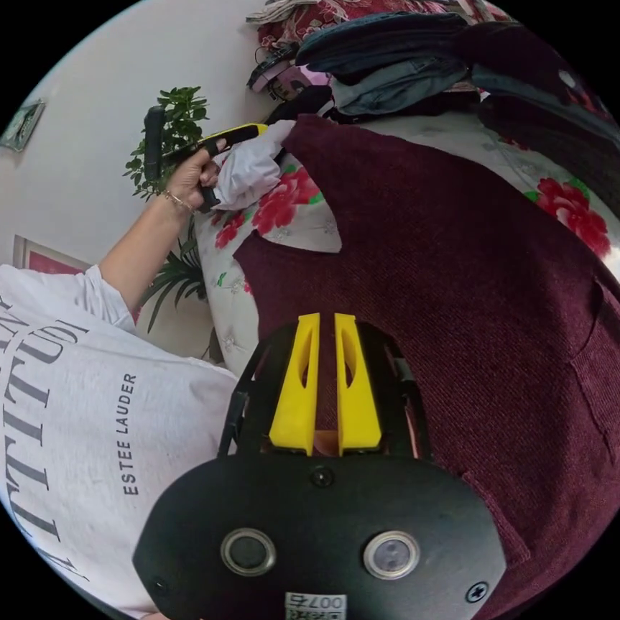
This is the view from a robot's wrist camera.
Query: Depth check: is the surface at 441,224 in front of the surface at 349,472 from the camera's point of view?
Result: Nope.
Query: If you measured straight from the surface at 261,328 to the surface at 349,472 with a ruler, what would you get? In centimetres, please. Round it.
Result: Approximately 33 cm.
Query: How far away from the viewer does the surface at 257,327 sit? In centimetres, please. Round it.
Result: Its depth is about 37 cm.
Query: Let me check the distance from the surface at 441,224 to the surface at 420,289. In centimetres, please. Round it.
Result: About 9 cm apart.
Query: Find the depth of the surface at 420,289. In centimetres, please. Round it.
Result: Its depth is about 22 cm.
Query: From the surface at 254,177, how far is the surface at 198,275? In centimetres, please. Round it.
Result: It comes to 96 cm.
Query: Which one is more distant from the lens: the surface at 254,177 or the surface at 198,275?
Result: The surface at 198,275 is further away.
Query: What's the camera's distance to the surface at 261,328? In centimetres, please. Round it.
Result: That's 36 cm.
